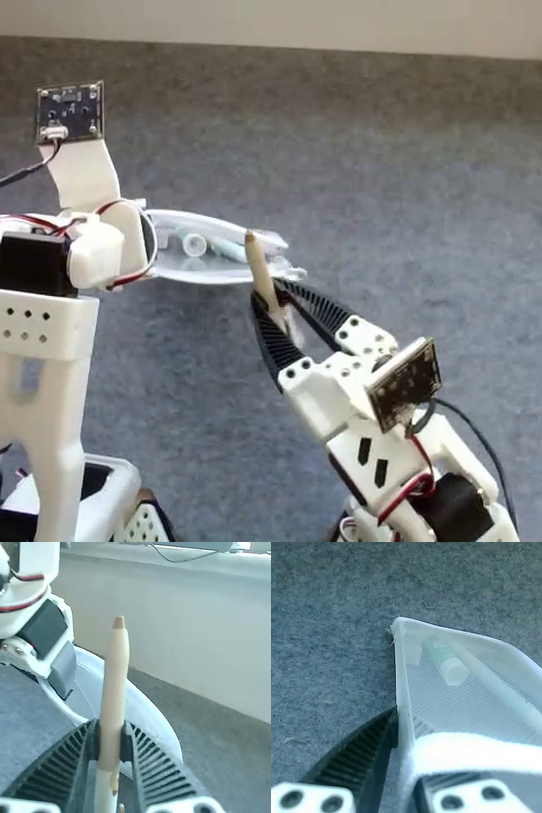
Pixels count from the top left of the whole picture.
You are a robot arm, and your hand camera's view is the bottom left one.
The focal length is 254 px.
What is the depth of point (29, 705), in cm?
47.0
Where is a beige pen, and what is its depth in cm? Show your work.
Position in the image: (114, 678)
Edge pixels: (100, 713), (124, 715)
Span in the image = √((124 - 100)² + (715 - 713)²) = 24 px
True span ≈ 1.2 cm
Distance from the camera = focal length · true span / span in the image = 254 · 1.2 / 24 = 12.7 cm
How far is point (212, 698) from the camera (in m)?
0.546
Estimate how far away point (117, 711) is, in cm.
12.2
